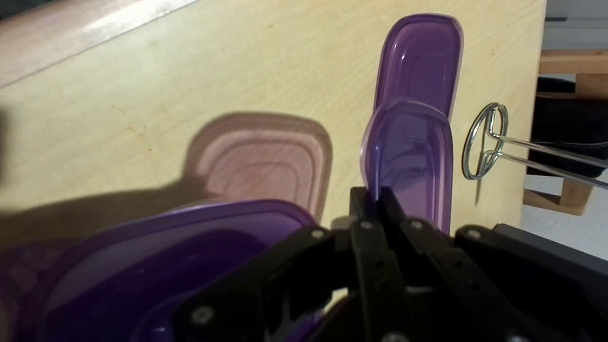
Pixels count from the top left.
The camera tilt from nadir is 45 degrees.
